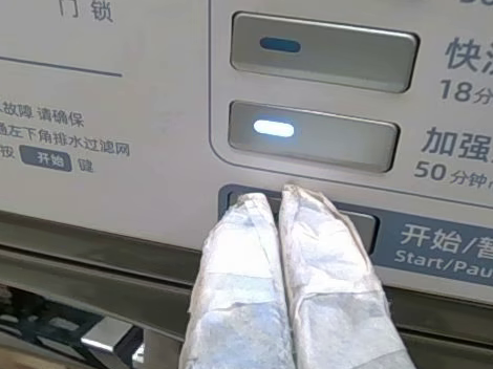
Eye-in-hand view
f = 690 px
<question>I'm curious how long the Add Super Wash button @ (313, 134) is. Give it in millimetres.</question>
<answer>31 millimetres</answer>
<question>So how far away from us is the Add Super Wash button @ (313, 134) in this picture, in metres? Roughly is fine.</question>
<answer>0.13 metres</answer>
